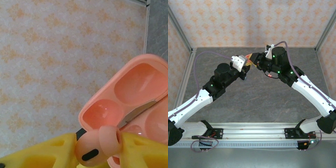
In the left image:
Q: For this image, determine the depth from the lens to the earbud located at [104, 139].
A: ~3.3 in
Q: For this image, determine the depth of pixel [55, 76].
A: ~27.2 in
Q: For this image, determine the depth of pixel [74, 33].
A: ~28.1 in
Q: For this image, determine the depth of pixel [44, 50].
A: ~26.8 in
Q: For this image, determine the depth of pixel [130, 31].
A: ~31.0 in
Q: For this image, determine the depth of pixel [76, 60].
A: ~28.2 in
